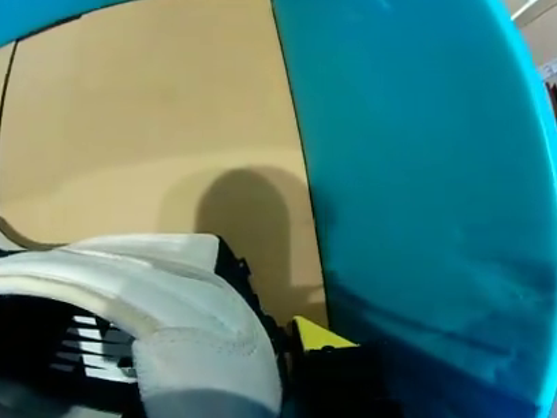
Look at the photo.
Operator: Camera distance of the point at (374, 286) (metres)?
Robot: 0.108 metres
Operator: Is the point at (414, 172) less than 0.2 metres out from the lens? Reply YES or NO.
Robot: YES
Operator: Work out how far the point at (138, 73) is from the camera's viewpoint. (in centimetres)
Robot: 15.0 centimetres
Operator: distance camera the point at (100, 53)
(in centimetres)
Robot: 14.4 centimetres
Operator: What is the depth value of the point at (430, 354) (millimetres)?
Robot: 75 millimetres
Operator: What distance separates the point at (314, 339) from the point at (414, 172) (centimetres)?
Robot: 6.6 centimetres
